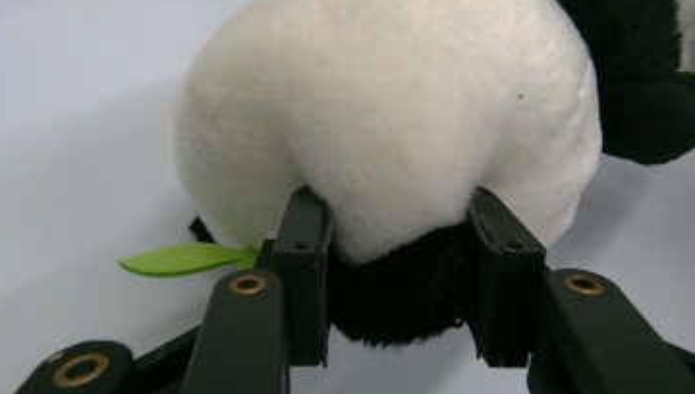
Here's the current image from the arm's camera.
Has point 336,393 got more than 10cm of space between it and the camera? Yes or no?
yes
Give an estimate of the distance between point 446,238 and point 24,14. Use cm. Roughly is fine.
23cm
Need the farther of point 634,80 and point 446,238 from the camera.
point 634,80
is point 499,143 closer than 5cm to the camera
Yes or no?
no
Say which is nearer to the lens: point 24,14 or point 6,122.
point 6,122
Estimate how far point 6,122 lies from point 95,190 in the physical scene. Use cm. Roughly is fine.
5cm
